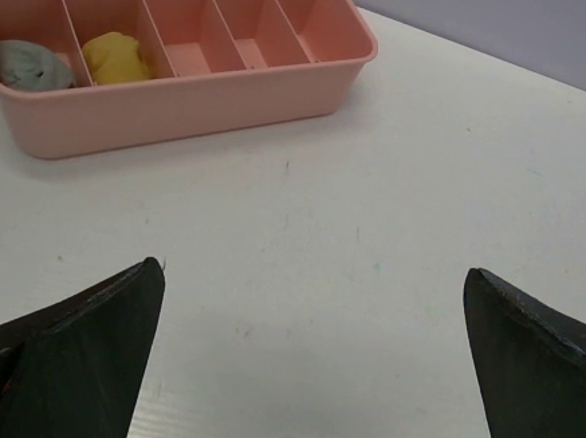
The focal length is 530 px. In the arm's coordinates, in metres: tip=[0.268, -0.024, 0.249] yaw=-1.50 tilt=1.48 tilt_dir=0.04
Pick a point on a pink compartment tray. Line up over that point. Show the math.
Pink compartment tray: at (259, 54)
Going straight down, the gripper lands at: (198, 435)
Gap right in the picture ≈ 0.004 m
Gap up in the picture ≈ 0.361 m
Picture right, in the arm's axes = (cos(yaw), sin(yaw)) = (cos(-1.50), sin(-1.50)) = (0.071, -0.997)
Picture up, in the arm's axes = (-sin(yaw), cos(yaw)) = (0.997, 0.071)
Move = gap right * picture right + gap up * picture up = 0.004 * (0.071, -0.997) + 0.361 * (0.997, 0.071) = (0.360, 0.022) m
Goal = tip + move = (0.268, -0.024) + (0.360, 0.022) = (0.628, -0.002) m
Length of the move = sqrt(0.360^2 + 0.022^2) = 0.361 m
Lined up before moving (within 0.02 m)? 0.361 >= 0.02, so no
